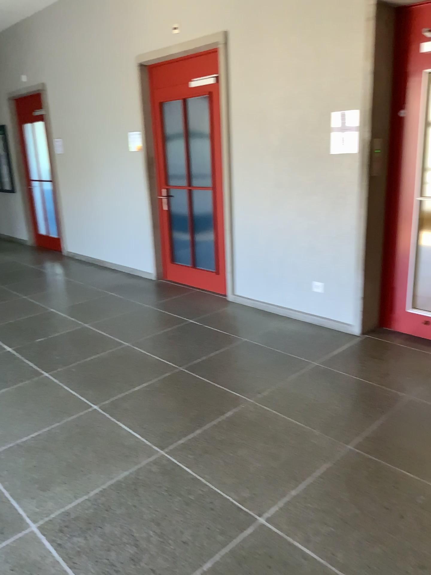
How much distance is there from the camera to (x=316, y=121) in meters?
3.73

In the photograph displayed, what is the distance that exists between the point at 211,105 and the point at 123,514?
3712 millimetres

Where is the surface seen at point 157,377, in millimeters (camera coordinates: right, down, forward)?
(-395, 661, 3287)

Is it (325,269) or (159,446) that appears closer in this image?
(159,446)

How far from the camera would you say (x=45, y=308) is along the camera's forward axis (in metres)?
4.84

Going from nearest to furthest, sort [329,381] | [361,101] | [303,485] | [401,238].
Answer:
[303,485] → [329,381] → [361,101] → [401,238]

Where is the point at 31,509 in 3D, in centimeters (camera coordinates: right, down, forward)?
(-81, 101, 210)

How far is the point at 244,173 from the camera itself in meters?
4.39

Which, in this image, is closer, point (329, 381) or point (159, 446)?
point (159, 446)

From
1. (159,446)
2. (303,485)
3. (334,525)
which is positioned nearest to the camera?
(334,525)

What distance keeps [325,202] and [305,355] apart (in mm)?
1235

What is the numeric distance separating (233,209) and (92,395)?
90.1 inches

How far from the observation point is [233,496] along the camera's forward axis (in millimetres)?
2129

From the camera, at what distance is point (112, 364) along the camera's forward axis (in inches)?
139

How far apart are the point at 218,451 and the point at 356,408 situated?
0.88m

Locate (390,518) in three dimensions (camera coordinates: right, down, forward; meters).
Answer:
(0.72, 0.98, 1.96)

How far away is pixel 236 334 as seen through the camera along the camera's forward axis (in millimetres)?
3975

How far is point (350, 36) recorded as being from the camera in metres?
3.38

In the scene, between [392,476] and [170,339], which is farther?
[170,339]

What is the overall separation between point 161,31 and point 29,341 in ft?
10.7

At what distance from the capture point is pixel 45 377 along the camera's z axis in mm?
3348

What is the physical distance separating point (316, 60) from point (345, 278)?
168 centimetres

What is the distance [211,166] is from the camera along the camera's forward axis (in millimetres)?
4773
